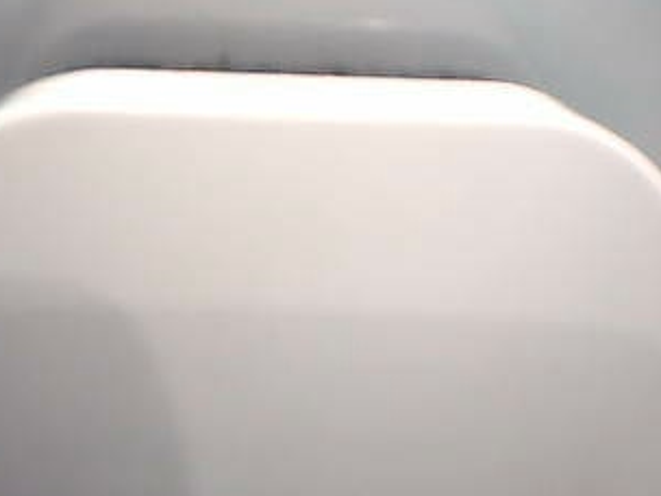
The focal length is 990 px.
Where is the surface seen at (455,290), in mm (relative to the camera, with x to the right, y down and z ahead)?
(9, 3, 72)

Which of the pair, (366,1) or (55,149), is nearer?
(55,149)

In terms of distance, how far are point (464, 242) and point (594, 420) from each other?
1.7cm

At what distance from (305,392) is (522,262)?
19 mm

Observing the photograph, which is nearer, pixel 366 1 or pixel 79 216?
pixel 79 216

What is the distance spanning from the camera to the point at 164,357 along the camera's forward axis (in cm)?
7.3

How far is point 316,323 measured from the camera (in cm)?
7.3

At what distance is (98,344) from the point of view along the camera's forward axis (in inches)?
2.86

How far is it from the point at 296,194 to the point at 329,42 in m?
0.032

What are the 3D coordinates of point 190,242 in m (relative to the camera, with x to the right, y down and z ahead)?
(-0.010, 0.000, 0.071)

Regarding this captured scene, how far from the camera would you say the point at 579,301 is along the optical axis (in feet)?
0.238

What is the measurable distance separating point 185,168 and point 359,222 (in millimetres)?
13

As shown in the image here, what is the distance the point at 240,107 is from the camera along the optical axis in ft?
0.231

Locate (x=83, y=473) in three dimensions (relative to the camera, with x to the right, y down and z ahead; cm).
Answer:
(-1.8, 1.6, 7.5)

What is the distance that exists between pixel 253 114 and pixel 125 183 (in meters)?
0.010

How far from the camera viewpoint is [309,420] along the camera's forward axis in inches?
2.92

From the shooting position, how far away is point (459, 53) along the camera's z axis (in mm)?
99

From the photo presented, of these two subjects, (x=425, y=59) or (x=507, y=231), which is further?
(x=425, y=59)

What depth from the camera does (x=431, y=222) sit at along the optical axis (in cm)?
7.1

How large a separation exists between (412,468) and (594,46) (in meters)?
0.049

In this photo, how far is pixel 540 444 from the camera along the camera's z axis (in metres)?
0.075
